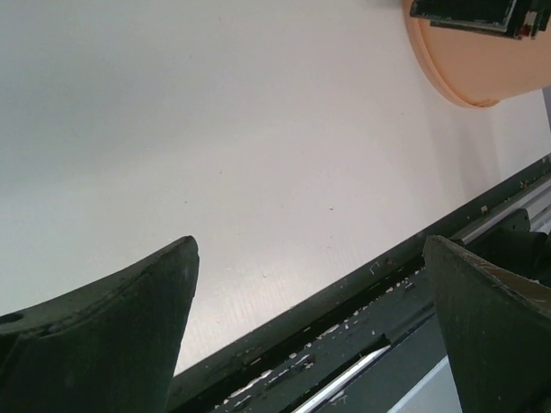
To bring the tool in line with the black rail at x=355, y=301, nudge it right.
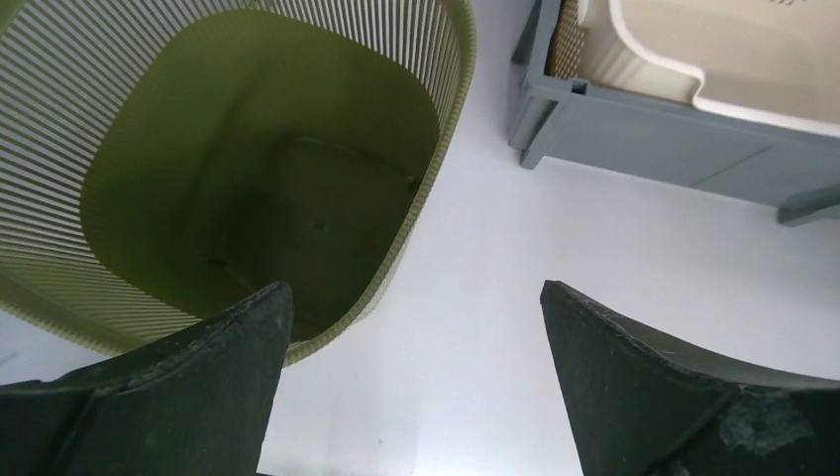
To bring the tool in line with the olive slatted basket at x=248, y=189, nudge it left.
